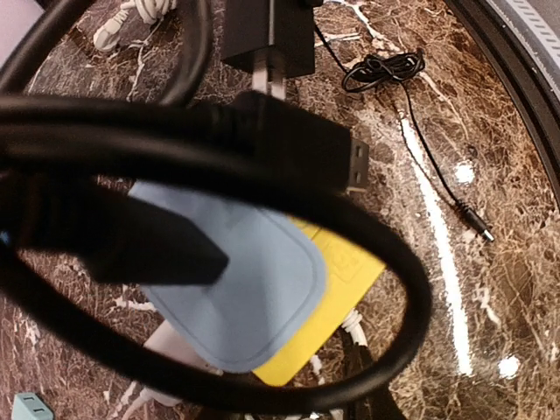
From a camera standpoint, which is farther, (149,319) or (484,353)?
(149,319)

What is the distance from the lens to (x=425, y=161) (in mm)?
182

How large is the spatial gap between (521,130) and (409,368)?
19.1cm

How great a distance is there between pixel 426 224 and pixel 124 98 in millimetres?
291

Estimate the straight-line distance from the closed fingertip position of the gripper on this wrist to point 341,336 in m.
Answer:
0.08

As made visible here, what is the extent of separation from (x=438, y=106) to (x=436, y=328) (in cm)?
15.5

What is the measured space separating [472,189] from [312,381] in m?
0.16

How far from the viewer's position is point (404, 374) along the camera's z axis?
0.15m

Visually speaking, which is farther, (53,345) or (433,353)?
(53,345)

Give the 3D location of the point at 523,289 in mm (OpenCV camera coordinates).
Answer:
(162, 50, 142)

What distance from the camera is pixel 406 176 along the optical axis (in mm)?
182

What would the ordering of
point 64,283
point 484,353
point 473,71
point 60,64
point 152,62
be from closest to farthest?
point 484,353 → point 473,71 → point 64,283 → point 152,62 → point 60,64

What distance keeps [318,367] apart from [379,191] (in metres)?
0.12

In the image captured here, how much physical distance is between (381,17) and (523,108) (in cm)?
15.2

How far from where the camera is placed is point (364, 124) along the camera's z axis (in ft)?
0.65

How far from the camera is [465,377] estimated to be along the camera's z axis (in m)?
0.14

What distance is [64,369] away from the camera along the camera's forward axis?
19.2 cm

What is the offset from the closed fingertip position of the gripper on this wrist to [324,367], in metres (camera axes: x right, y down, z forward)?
(0.028, 0.037, 0.066)

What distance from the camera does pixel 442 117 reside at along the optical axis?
188mm

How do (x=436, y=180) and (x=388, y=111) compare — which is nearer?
(x=436, y=180)

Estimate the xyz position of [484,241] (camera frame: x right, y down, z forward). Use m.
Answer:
(0.134, 0.020, 0.158)

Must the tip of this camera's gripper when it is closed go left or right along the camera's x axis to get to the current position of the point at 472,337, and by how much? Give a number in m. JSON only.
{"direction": "right", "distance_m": 0.118}

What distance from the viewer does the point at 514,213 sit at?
15.7 centimetres

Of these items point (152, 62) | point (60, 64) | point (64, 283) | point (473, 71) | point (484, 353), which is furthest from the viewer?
point (60, 64)

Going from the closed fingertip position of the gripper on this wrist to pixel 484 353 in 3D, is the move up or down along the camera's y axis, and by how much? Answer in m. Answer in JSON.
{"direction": "down", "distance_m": 0.033}

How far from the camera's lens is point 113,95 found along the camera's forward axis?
272mm

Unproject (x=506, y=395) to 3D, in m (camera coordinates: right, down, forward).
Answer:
(0.148, 0.116, 0.124)
